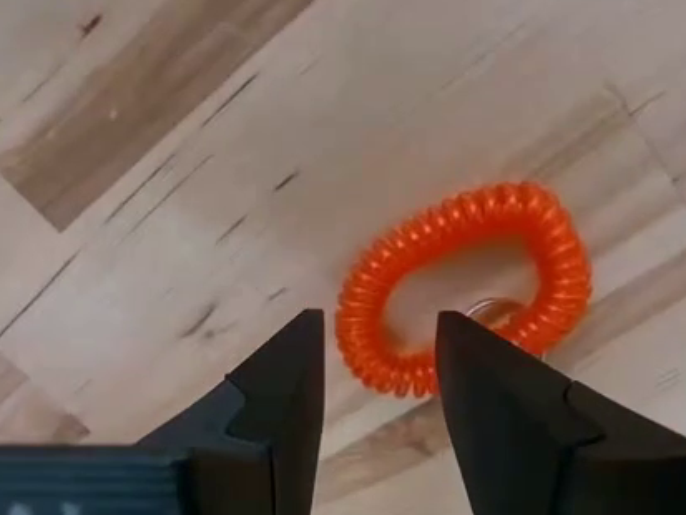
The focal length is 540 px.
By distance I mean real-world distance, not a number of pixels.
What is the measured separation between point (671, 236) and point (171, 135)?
4.36 inches

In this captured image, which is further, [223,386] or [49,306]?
[49,306]

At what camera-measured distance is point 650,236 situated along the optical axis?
0.117 m

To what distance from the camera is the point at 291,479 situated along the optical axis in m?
0.070

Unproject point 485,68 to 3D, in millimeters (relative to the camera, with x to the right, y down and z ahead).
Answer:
(28, -37, 105)

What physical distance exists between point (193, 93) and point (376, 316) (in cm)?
6.2

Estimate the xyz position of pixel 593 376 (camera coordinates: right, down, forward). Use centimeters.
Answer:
(6.2, 2.9, 13.3)

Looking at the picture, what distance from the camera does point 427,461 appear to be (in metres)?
0.147

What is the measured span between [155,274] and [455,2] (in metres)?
0.089

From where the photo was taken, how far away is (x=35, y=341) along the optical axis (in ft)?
0.456

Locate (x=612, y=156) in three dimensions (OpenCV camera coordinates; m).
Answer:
(0.056, -0.021, 0.111)

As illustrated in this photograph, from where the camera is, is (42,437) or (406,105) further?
(42,437)

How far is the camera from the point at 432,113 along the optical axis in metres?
0.110

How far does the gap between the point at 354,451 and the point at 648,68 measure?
0.114m

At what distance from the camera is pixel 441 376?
0.102 m

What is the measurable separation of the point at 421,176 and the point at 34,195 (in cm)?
8.8

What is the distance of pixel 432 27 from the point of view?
103 mm

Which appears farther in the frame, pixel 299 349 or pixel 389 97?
pixel 389 97

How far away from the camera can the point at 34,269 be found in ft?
0.428

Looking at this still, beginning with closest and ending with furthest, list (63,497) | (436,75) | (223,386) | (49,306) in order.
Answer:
(63,497)
(223,386)
(436,75)
(49,306)

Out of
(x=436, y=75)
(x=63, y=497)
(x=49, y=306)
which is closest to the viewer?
(x=63, y=497)

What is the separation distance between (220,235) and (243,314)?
0.021 m

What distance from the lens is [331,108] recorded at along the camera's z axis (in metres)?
0.110
